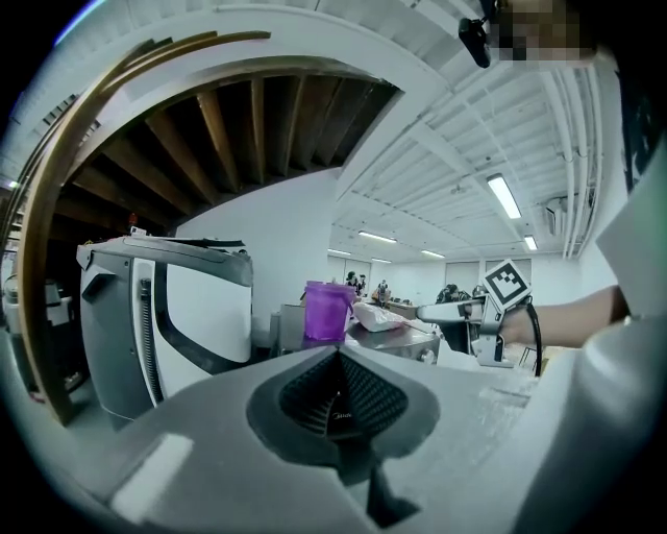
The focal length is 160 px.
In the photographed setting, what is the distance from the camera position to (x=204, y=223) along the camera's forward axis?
1.33 meters

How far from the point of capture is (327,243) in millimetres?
1921

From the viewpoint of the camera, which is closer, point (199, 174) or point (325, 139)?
point (199, 174)

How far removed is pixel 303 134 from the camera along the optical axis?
3.760 ft

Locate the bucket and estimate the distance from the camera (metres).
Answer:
(325, 310), 0.440 metres

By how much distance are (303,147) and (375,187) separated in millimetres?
1478

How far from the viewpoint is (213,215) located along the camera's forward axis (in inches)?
53.66

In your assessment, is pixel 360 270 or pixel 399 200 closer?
pixel 399 200

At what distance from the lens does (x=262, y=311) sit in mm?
1594

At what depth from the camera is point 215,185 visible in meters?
1.23

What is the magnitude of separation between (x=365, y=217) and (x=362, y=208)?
548 millimetres

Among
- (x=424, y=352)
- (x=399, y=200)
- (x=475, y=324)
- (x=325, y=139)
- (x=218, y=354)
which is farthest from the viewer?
(x=399, y=200)

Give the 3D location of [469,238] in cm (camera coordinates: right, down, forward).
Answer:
(356.6, -81.1, 338.9)

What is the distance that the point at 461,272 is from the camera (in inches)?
178.74

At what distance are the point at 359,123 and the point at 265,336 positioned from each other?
2466mm

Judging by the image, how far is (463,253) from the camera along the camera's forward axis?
428.4 cm

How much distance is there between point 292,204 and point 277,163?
480 mm

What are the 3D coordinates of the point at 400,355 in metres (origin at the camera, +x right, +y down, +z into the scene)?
(0.206, 0.271, 0.437)
